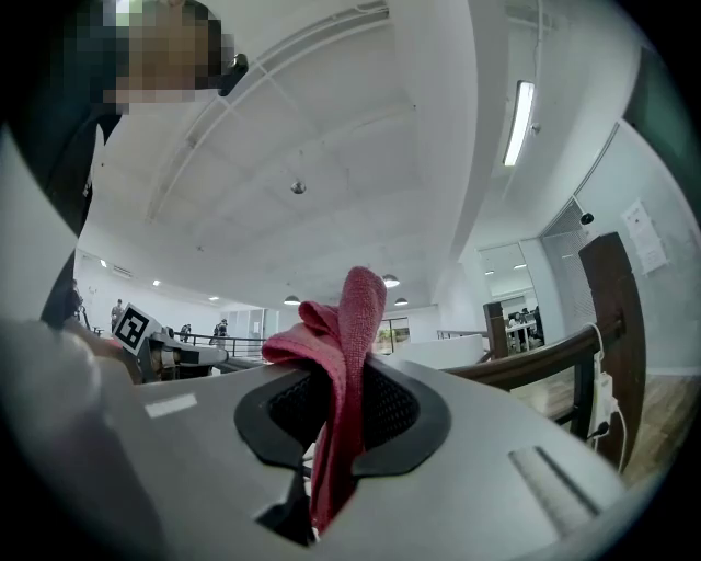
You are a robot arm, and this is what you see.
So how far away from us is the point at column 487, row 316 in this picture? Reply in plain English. The point at column 487, row 316 has a depth from the camera of 1.20 metres.
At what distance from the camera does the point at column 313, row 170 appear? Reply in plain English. The range from the camera to the point at column 313, row 170 is 2.31 metres.
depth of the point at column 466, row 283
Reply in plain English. Looking through the camera, the point at column 466, row 283 is about 2.29 metres away.
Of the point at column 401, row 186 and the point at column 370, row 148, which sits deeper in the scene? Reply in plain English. Of the pair the point at column 401, row 186 and the point at column 370, row 148, the one farther out is the point at column 401, row 186.
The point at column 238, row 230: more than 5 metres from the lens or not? No
